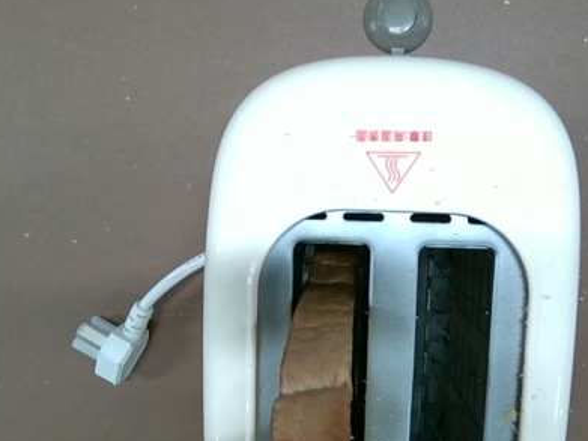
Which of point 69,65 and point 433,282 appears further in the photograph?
point 69,65

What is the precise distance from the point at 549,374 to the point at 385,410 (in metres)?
0.056

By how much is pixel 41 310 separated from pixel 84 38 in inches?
6.45

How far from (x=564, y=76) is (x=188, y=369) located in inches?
11.20

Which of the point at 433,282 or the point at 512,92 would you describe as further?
the point at 433,282

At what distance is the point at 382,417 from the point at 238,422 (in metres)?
0.049

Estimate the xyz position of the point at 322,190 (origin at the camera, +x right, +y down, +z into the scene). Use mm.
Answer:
(9, -9, 186)

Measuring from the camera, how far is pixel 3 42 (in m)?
0.358

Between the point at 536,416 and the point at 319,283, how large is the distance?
86 millimetres

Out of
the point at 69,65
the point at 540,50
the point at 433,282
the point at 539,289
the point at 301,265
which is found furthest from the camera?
the point at 69,65

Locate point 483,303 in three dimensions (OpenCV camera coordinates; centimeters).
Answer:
(6.6, 2.9, 19.7)

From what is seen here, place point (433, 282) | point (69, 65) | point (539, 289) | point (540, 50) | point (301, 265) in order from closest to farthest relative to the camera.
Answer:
point (539, 289) < point (301, 265) < point (433, 282) < point (540, 50) < point (69, 65)

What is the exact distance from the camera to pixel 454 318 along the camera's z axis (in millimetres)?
239

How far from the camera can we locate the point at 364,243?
192 millimetres

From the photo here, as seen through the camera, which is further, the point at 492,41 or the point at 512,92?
the point at 492,41

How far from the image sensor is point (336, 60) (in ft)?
0.639

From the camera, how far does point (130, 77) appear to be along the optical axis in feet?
1.156

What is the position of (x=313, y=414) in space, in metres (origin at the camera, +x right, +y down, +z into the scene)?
(0.005, 0.047, 0.139)

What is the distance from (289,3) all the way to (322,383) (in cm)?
25.4

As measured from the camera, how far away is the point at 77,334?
0.345 metres

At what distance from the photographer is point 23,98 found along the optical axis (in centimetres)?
35.9

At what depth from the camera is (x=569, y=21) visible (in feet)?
1.077

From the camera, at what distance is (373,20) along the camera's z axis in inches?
8.06
